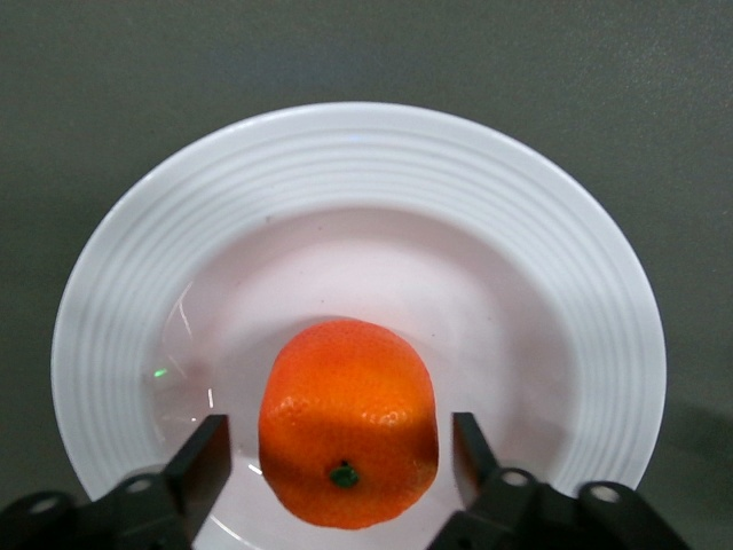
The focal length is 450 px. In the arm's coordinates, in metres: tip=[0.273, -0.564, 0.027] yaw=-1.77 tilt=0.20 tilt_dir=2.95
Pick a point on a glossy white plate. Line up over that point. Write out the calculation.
Glossy white plate: at (573, 287)
Going straight down, the gripper lands at: (342, 447)
Gap right in the picture ≈ 0.081 m
Gap up in the picture ≈ 0.060 m
Picture right, in the arm's axes = (cos(yaw), sin(yaw)) = (cos(-1.77), sin(-1.77)) = (-0.198, -0.980)
Picture up, in the arm's axes = (-sin(yaw), cos(yaw)) = (0.980, -0.198)
Move = gap right × picture right + gap up × picture up = 0.081 × (-0.198, -0.980) + 0.060 × (0.980, -0.198) = (0.043, -0.091) m
New position = tip + move = (0.273, -0.564) + (0.043, -0.091) = (0.316, -0.655) m
Length of the move = √(0.043² + (-0.091)²) = 0.101 m
Lined up to begin with (within 0.02 m)? 0.101 ≥ 0.02, so no
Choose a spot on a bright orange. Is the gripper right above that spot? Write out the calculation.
Bright orange: at (347, 440)
Going straight down, the gripper lands at: (342, 447)
Gap right in the picture ≈ 0.004 m
Gap up in the picture ≈ 0.023 m
Picture right, in the arm's axes = (cos(yaw), sin(yaw)) = (cos(-1.77), sin(-1.77)) = (-0.198, -0.980)
Picture up, in the arm's axes = (-sin(yaw), cos(yaw)) = (0.980, -0.198)
Move = gap right × picture right + gap up × picture up = 0.004 × (-0.198, -0.980) + 0.023 × (0.980, -0.198) = (0.022, -0.008) m
New position = tip + move = (0.273, -0.564) + (0.022, -0.008) = (0.295, -0.572) m
Length of the move = √(0.022² + (-0.008)²) = 0.023 m
Lined up (within 0.02 m)? 0.023 ≥ 0.02, so no
